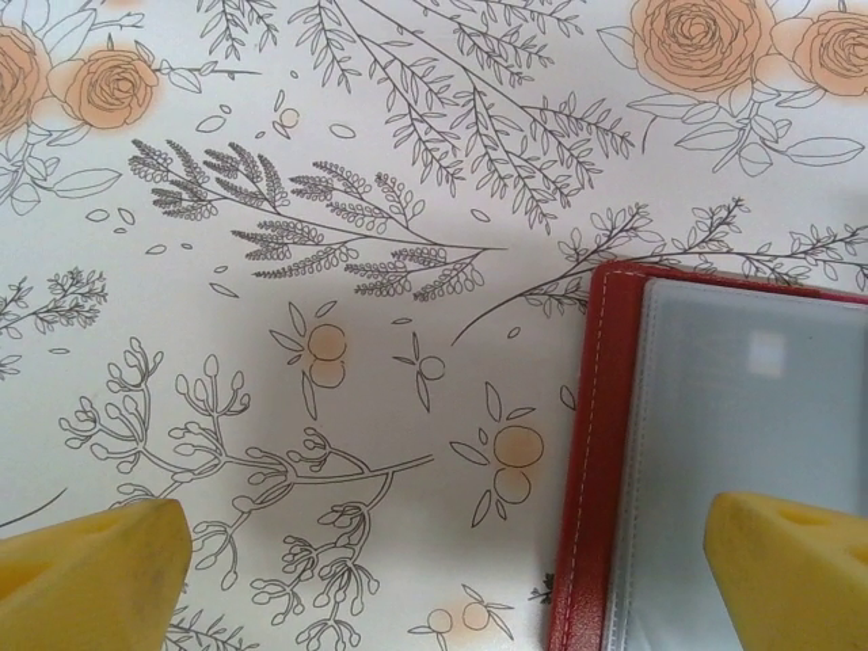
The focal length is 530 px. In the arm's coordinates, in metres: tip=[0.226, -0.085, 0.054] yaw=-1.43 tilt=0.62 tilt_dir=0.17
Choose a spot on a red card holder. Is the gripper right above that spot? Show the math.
Red card holder: at (589, 525)
Spot straight below the gripper: (450, 487)
Gap right in the picture ≈ 0.035 m
Gap up in the picture ≈ -0.010 m
Picture right, in the arm's axes = (cos(yaw), sin(yaw)) = (cos(-1.43), sin(-1.43)) = (0.140, -0.990)
Picture up, in the arm's axes = (-sin(yaw), cos(yaw)) = (0.990, 0.140)
Move = gap right * picture right + gap up * picture up = 0.035 * (0.140, -0.990) + (-0.010) * (0.990, 0.140) = (-0.005, -0.036) m
Target = tip + move = (0.226, -0.085) + (-0.005, -0.036) = (0.221, -0.121) m
Distance to move = sqrt((-0.005)^2 + (-0.036)^2) = 0.036 m
Lined up (within 0.02 m)? 0.036 >= 0.02, so no
